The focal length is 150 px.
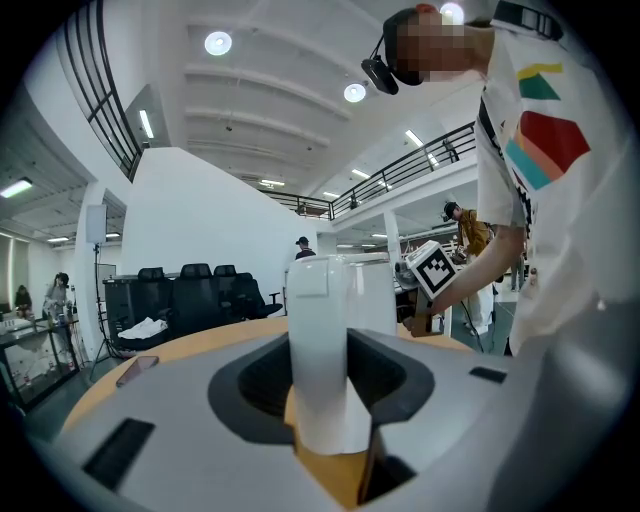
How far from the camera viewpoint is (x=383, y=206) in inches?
156.66

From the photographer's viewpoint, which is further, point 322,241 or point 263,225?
point 322,241

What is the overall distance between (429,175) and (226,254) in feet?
14.967

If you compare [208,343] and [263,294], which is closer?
[208,343]

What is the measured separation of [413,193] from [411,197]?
4.37 inches

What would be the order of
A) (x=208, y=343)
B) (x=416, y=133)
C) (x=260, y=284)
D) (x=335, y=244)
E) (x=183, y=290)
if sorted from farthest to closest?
(x=335, y=244) > (x=416, y=133) > (x=260, y=284) > (x=183, y=290) > (x=208, y=343)

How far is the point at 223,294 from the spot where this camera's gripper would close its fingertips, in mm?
2325

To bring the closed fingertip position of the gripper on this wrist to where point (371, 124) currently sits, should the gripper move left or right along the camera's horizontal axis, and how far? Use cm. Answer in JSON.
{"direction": "right", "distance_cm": 183.4}

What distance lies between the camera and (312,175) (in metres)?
7.200

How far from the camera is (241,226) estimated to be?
2692mm

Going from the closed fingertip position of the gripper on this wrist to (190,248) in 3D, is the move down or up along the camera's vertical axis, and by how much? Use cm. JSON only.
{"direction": "up", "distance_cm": 21.5}

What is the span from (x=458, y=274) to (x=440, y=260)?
4.0cm

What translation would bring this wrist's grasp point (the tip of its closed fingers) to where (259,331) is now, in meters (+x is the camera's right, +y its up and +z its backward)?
(-0.263, -0.263, -0.477)

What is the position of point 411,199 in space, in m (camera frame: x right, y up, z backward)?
(2.297, 1.451, -3.283)

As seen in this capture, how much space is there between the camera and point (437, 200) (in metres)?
3.147

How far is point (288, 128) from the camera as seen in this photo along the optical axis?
180.31 inches

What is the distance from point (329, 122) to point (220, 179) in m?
4.869

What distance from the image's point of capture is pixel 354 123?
14.938 feet

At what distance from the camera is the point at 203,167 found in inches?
91.31

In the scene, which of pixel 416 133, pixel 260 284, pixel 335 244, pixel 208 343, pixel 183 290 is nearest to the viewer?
pixel 208 343

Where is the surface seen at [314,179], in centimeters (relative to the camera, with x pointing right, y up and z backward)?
(-22.8, 398.1, -716.8)

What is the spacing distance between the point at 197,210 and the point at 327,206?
5.240m

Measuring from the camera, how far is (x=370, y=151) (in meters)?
5.406

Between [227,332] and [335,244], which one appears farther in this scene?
[335,244]

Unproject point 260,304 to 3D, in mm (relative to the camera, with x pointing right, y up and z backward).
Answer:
(-1020, -818, -2482)

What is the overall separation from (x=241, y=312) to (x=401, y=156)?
803.5 cm

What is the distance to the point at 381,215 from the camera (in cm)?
425.3
